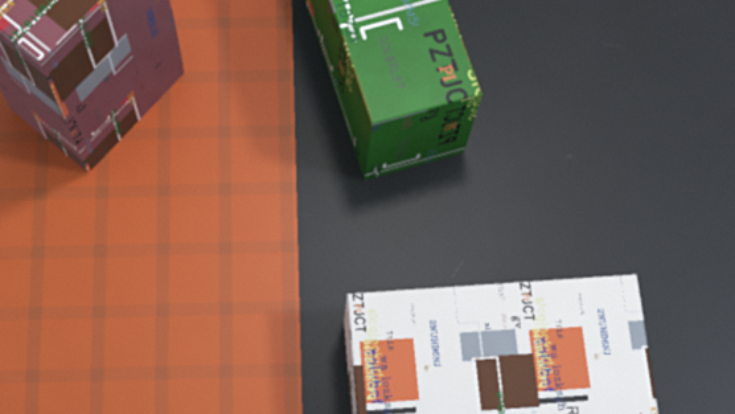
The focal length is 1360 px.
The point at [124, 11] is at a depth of 69.8 cm.
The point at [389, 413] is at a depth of 70.8 cm.
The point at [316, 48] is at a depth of 84.0 cm.
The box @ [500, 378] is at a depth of 71.6 cm.
